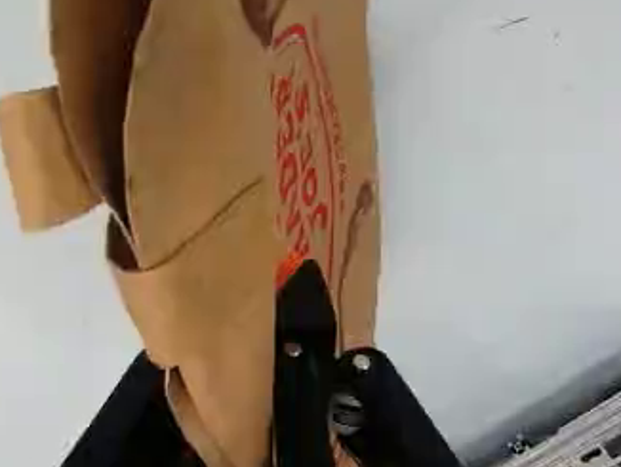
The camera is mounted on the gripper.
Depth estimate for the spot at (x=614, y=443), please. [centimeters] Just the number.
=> 52.7
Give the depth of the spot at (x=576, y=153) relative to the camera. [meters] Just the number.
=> 0.469
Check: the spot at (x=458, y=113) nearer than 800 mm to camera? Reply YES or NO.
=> YES
